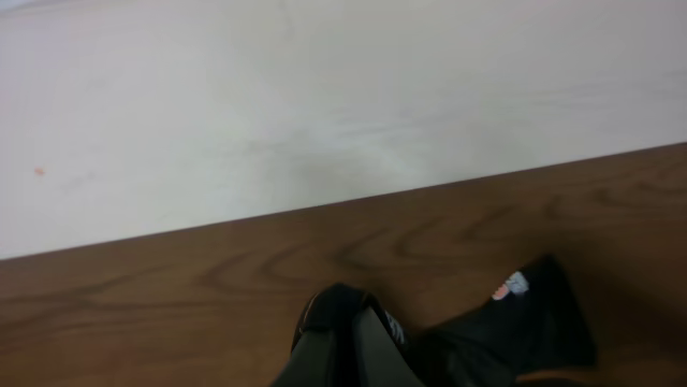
Range to the spot at pixel <425, 189>? ~58.8 centimetres
how far is the spot at pixel <425, 189> from the spot at pixel <178, 88> in real life ~39.4 centimetres
Please tell me the depth of the spot at pixel <100, 139> as seen from the camera. ~42.7 centimetres
Which object has the greater depth, the spot at pixel <77, 211> or the spot at pixel <178, 88>? the spot at pixel <77, 211>
What's the depth of the spot at pixel <637, 296> in this frame? ~44.6 centimetres
